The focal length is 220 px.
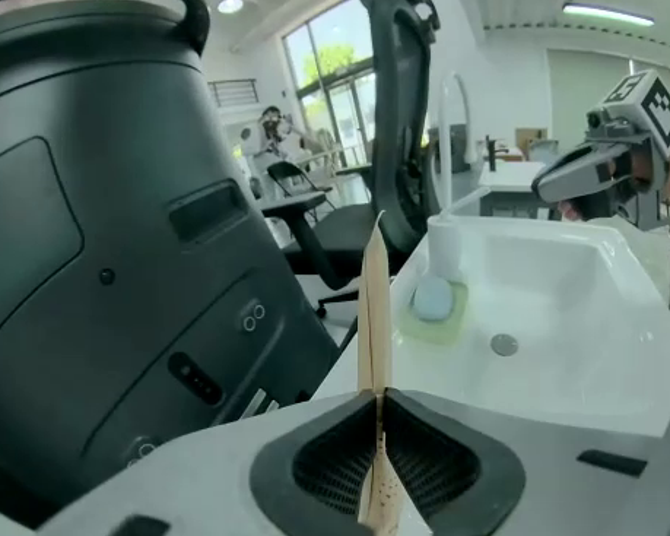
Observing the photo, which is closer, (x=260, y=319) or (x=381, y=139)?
(x=260, y=319)

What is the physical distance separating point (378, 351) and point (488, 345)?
415 mm

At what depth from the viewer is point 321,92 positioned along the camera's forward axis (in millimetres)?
4614

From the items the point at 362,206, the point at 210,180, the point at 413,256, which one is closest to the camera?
the point at 210,180

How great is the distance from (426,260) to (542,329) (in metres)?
0.314

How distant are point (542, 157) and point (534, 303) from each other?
13.964ft

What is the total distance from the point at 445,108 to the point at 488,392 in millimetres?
469

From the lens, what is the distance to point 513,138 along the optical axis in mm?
2937

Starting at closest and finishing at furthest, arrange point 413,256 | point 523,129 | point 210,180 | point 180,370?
point 180,370
point 210,180
point 413,256
point 523,129

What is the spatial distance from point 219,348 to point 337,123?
5.838 metres

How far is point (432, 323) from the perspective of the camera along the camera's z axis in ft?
0.941

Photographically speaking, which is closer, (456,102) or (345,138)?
(456,102)

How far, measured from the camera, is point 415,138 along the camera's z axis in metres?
0.617

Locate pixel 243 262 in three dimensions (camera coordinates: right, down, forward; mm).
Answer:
(-135, -9, 321)

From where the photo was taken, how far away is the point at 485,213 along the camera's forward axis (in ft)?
3.002

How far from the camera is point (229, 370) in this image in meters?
0.282

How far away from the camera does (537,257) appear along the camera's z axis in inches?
15.11

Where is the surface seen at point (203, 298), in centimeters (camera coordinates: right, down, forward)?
(-16.5, 3.6, 26.2)

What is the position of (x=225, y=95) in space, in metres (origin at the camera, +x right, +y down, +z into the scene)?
(-2.881, -4.319, 4.676)

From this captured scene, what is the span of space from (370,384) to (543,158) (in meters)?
4.735

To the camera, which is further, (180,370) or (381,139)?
(381,139)

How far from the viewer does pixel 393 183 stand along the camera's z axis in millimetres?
496

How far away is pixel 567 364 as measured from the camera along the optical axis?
26.6cm
